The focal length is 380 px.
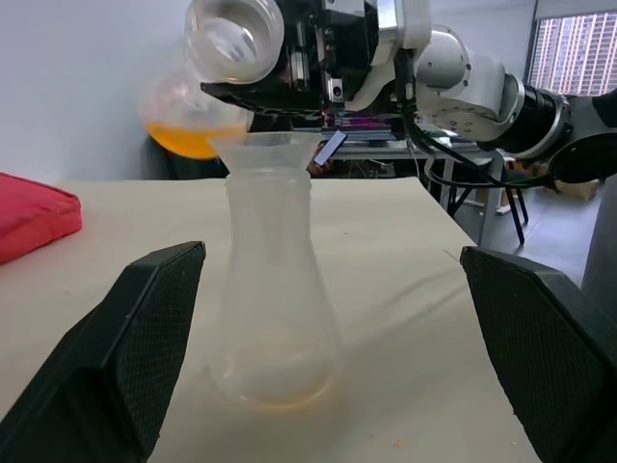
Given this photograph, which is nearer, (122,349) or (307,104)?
(122,349)

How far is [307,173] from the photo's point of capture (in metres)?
0.176

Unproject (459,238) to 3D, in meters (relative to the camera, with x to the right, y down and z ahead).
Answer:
(0.197, 0.005, 0.491)

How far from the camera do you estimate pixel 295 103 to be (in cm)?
22.7

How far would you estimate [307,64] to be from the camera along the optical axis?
214 mm

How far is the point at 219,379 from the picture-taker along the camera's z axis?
9.45 inches

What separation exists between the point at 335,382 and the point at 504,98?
0.251m

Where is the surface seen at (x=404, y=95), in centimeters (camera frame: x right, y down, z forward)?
(5.7, -8.2, 22.2)

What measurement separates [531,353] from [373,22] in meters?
0.199

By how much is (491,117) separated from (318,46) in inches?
6.45

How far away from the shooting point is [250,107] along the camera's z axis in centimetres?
22.9

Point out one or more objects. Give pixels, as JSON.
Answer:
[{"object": "clear bottle", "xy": [275, 290]}, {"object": "orange liquid", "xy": [188, 138]}, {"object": "transparent funnel", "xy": [265, 153]}]

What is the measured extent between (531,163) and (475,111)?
0.087 m

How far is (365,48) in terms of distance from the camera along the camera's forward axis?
21.9 cm

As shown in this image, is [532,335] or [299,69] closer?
[532,335]

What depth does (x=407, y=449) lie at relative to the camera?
7.52 inches

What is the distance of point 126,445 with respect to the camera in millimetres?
63

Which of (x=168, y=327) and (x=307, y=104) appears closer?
(x=168, y=327)
